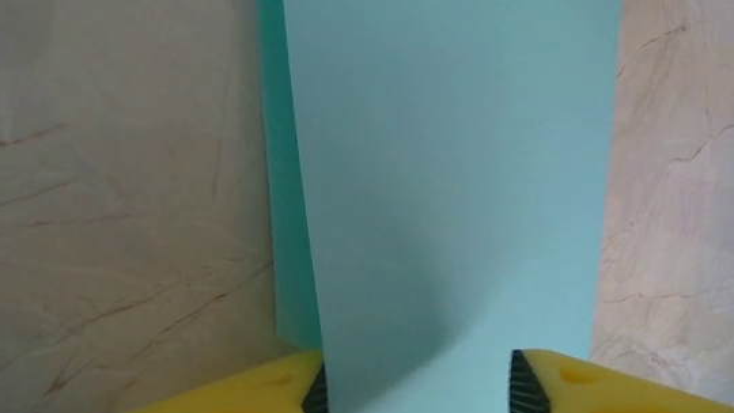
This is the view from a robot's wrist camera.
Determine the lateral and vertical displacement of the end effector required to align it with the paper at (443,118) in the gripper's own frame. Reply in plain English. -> In the gripper's own frame, pointing the fingers straight at the paper at (443,118) calls for a shift of 0.3 centimetres right and 3.7 centimetres up.
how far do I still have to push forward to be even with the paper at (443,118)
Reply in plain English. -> In the gripper's forward direction, the gap from the tips to the paper at (443,118) measures 2.7 centimetres.
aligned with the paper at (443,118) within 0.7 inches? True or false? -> False
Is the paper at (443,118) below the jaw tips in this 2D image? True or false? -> False.
